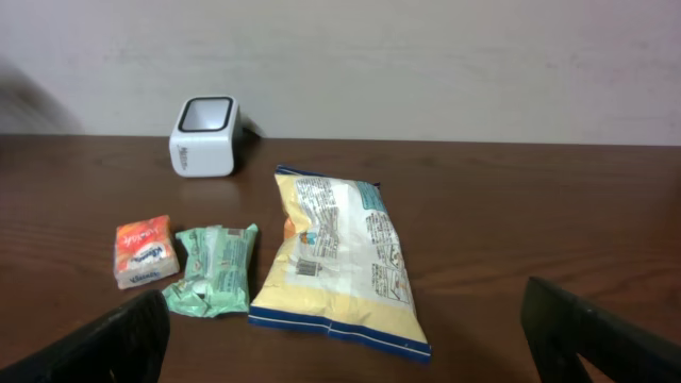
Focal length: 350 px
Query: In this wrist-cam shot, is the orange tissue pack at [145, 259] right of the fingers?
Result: No.
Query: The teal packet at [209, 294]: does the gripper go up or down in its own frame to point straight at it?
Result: Down.
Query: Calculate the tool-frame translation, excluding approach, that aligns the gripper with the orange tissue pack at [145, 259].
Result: Left 17.8 centimeters and down 11.8 centimeters.
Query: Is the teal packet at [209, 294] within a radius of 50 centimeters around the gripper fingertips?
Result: Yes.
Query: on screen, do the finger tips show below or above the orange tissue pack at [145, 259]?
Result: Below.
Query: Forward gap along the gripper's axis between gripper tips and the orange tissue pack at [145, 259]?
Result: Around 18.8 centimeters.
